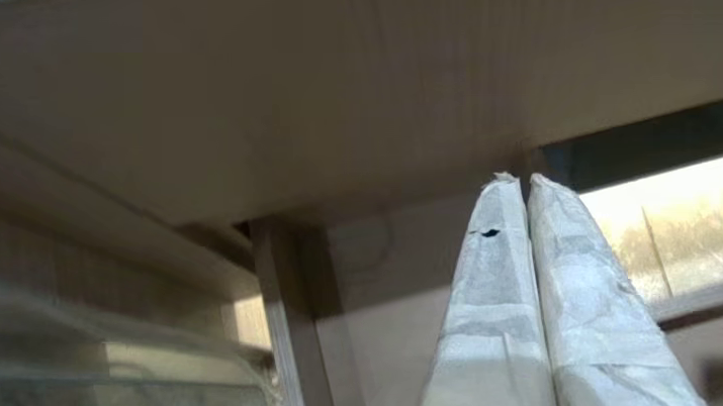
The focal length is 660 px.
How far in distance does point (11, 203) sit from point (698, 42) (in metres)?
0.435

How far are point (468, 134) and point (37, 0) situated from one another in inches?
11.74

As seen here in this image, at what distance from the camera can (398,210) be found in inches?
29.23

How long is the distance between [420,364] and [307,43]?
46.2cm

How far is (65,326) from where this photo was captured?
0.486m

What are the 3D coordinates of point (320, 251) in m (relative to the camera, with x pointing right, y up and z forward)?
(-0.044, -0.056, 0.743)

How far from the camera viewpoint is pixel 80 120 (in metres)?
0.349

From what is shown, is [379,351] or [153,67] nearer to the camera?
[153,67]

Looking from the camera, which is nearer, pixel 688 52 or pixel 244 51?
pixel 244 51

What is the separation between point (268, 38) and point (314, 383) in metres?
0.415

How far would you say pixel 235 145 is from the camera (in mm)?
415

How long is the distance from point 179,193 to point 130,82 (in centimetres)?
15.3

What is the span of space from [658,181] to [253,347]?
21.01 inches

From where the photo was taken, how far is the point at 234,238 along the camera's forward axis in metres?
0.647

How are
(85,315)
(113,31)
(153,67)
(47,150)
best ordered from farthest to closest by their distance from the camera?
(85,315) > (47,150) > (153,67) > (113,31)

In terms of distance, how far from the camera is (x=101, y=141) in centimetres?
37.5

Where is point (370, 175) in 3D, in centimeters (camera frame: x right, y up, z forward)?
(0.8, 2.0, 51.5)

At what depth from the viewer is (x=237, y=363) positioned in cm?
83.8

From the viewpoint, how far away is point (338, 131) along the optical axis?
425mm

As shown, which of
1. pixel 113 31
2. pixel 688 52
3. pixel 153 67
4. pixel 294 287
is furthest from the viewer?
pixel 294 287

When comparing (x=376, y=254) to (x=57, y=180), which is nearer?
(x=57, y=180)

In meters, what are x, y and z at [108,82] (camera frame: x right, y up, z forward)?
(-0.111, 0.053, 0.319)

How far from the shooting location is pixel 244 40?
0.999 ft
